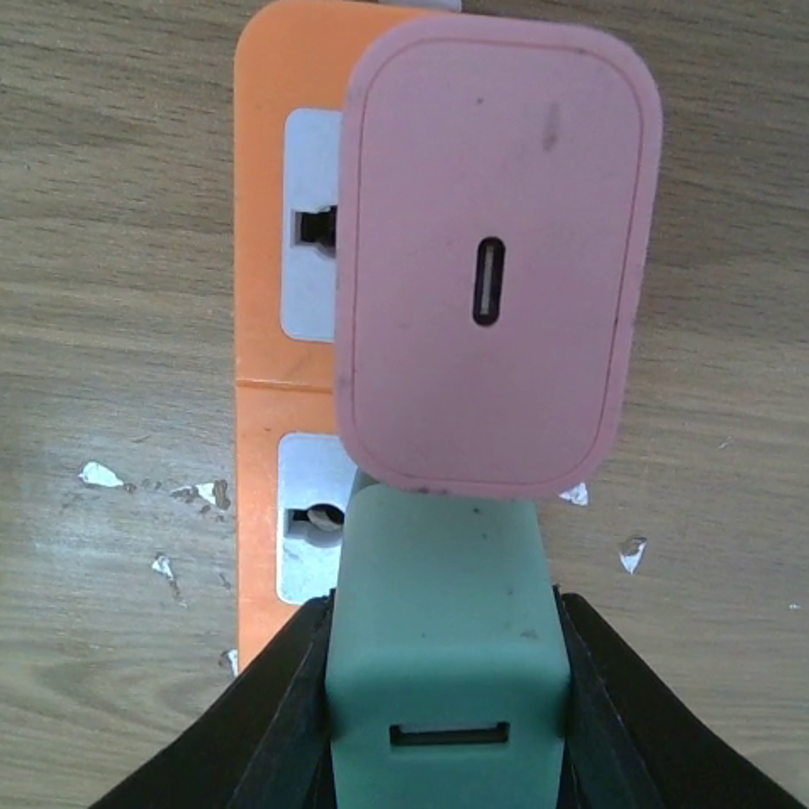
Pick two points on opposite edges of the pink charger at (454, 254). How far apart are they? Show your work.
Real size ≈ 2.8 cm
Opposite edges: (337, 245), (641, 270)
Apparent size = √((641 - 337)² + (270 - 245)²) = 305 px
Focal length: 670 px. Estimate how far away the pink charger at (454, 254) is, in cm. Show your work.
Distance = focal length · real size / apparent size = 670 · 2.8 / 305 = 6.2 cm
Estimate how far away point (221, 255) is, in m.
0.130
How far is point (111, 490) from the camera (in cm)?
14.7
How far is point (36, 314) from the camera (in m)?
0.134
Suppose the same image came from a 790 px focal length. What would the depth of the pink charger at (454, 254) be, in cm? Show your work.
Distance = focal length · real size / apparent size = 790 · 2.8 / 305 = 7.3 cm
